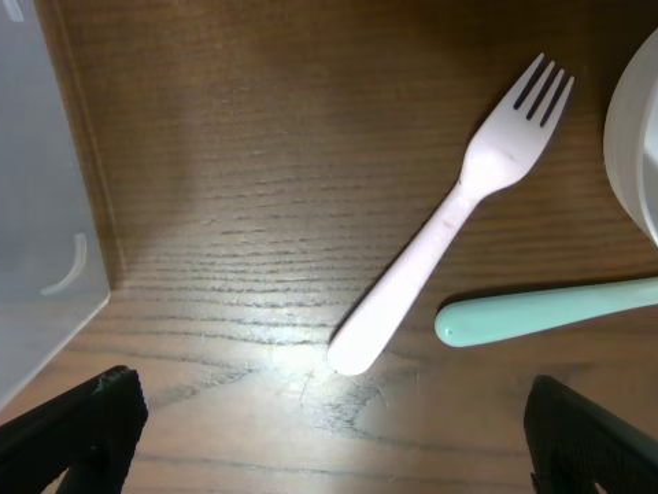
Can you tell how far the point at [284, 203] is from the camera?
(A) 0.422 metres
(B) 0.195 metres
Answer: (B) 0.195 metres
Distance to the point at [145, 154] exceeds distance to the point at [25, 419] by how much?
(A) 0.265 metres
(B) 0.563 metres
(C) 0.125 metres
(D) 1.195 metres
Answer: (C) 0.125 metres
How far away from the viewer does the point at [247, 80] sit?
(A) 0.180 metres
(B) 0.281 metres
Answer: (A) 0.180 metres
